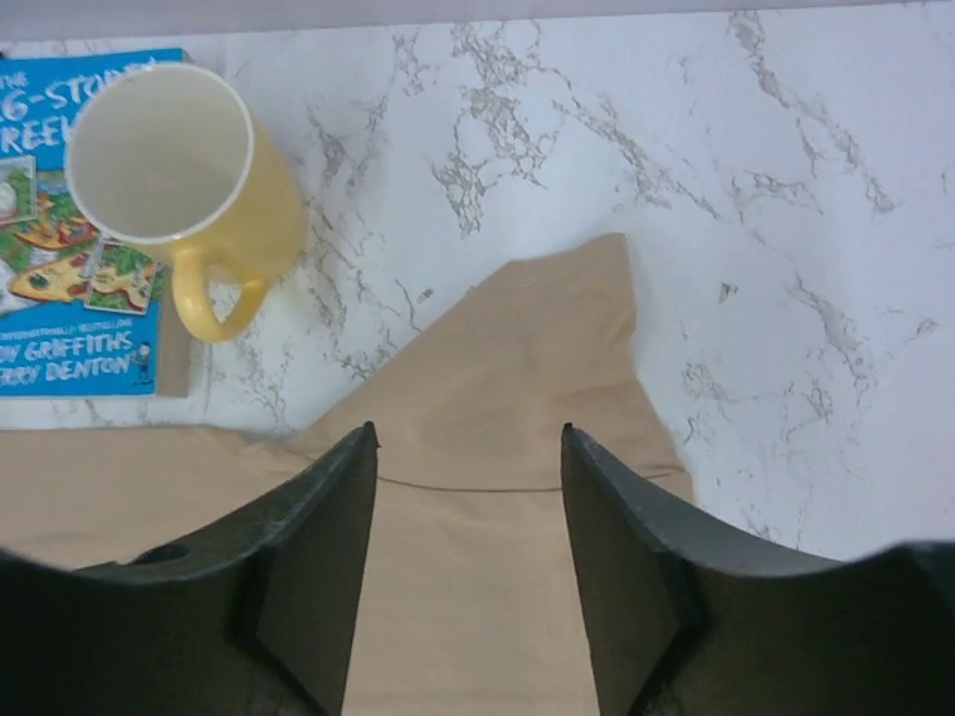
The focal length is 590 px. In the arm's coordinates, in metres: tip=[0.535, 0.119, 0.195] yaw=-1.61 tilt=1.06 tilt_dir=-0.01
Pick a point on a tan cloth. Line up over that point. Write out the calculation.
Tan cloth: at (469, 615)
Where the gripper would land: (482, 459)
Offset right in the picture ≈ -0.008 m
Offset up in the picture ≈ -0.080 m
Picture right, in the arm's axes = (cos(yaw), sin(yaw)) = (cos(-1.61), sin(-1.61)) = (-0.039, -0.999)
Picture up, in the arm's axes = (-sin(yaw), cos(yaw)) = (0.999, -0.039)
Move = offset right · picture right + offset up · picture up = -0.008 · (-0.039, -0.999) + (-0.080) · (0.999, -0.039) = (-0.080, 0.011) m
Goal = tip + move = (0.535, 0.119) + (-0.080, 0.011) = (0.455, 0.130) m
Length of the move = √((-0.080)² + 0.011²) = 0.081 m
Lined up before moving (within 0.02 m)? 0.081 ≥ 0.02, so no
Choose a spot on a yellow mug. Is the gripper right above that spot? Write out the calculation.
Yellow mug: at (173, 170)
Where the gripper would land: (482, 459)
Offset right in the picture ≈ -0.150 m
Offset up in the picture ≈ 0.139 m
Picture right, in the arm's axes = (cos(yaw), sin(yaw)) = (cos(-1.61), sin(-1.61)) = (-0.039, -0.999)
Picture up, in the arm's axes = (-sin(yaw), cos(yaw)) = (0.999, -0.039)
Move = offset right · picture right + offset up · picture up = -0.150 · (-0.039, -0.999) + 0.139 · (0.999, -0.039) = (0.145, 0.144) m
Goal = tip + move = (0.535, 0.119) + (0.145, 0.144) = (0.680, 0.263) m
Length of the move = √(0.145² + 0.144²) = 0.204 m
Lined up (within 0.02 m)? 0.204 ≥ 0.02, so no
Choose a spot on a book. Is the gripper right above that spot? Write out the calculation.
Book: at (91, 328)
Where the gripper would land: (482, 459)
Offset right in the picture ≈ -0.209 m
Offset up in the picture ≈ 0.069 m
Picture right, in the arm's axes = (cos(yaw), sin(yaw)) = (cos(-1.61), sin(-1.61)) = (-0.039, -0.999)
Picture up, in the arm's axes = (-sin(yaw), cos(yaw)) = (0.999, -0.039)
Move = offset right · picture right + offset up · picture up = -0.209 · (-0.039, -0.999) + 0.069 · (0.999, -0.039) = (0.077, 0.206) m
Goal = tip + move = (0.535, 0.119) + (0.077, 0.206) = (0.612, 0.325) m
Length of the move = √(0.077² + 0.206²) = 0.220 m
Lined up (within 0.02 m)? 0.220 ≥ 0.02, so no
